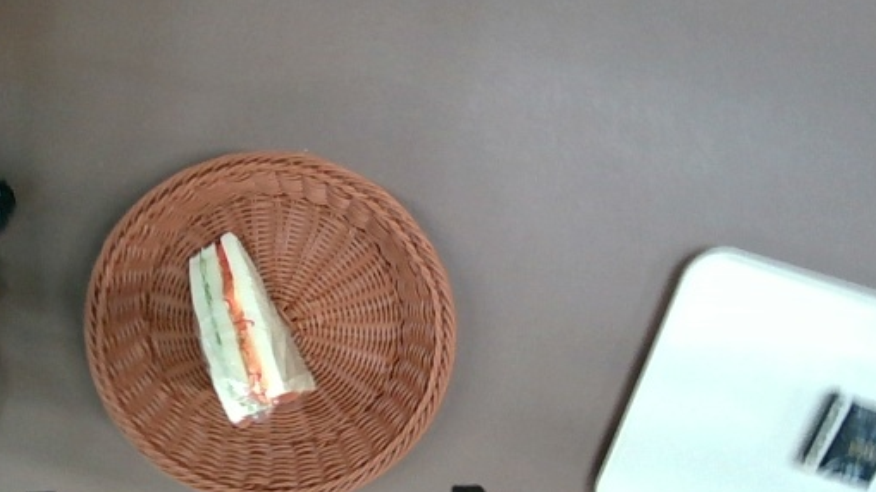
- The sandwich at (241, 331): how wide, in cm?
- It's about 6.3 cm across.
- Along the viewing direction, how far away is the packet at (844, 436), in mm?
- Somewhere near 580 mm.
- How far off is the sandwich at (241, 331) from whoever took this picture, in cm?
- 48.8 cm, roughly.
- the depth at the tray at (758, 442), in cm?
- I'd say 60.5 cm.
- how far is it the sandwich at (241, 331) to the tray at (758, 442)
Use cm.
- Roughly 48.1 cm.
